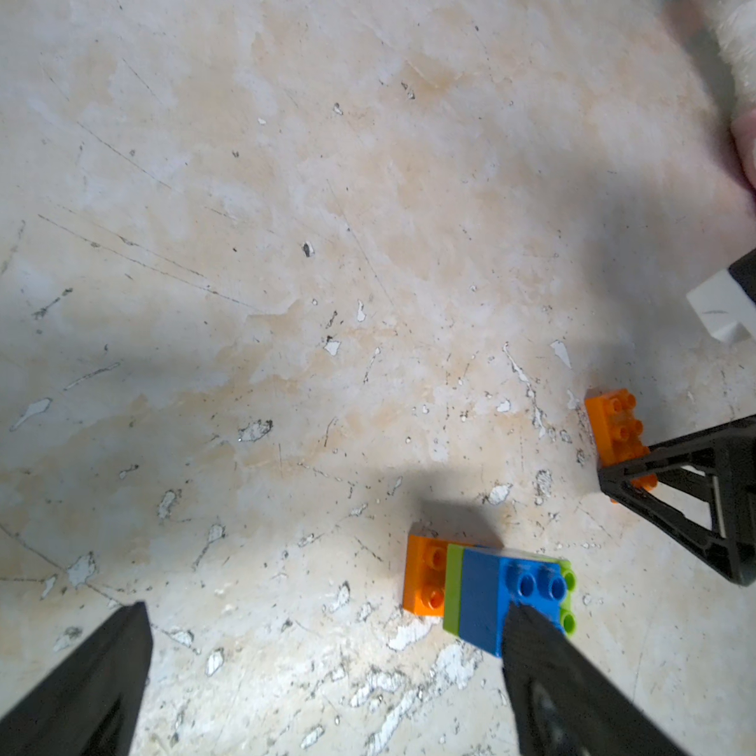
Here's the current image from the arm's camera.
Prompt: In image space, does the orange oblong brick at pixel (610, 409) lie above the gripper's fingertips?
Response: yes

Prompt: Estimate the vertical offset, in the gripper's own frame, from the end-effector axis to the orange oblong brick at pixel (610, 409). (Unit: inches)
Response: 1.8 inches down

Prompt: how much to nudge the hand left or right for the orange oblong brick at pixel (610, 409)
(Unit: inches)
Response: 6.9 inches to the right

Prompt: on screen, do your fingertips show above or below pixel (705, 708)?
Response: above

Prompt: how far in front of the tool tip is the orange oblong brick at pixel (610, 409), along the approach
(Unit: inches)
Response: 6.6 inches

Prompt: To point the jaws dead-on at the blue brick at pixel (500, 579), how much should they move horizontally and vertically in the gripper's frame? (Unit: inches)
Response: 2.4 inches to the right, 1.6 inches down

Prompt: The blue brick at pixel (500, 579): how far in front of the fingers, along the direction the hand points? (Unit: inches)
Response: 1.8 inches

